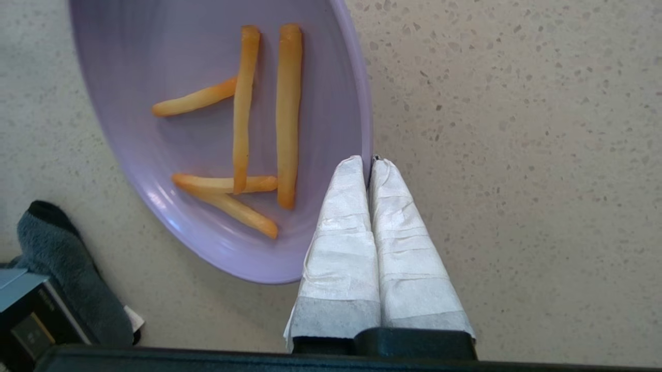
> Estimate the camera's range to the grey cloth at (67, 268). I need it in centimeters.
Around 27.7 cm.
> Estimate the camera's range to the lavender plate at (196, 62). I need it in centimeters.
Around 20.2 cm.
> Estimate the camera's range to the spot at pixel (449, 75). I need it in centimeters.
Around 18.1 cm.
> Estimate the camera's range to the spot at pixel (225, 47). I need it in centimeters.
Around 19.4 cm.
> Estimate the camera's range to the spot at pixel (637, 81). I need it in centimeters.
Around 16.7 cm.
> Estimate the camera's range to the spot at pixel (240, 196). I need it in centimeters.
Around 22.7 cm.
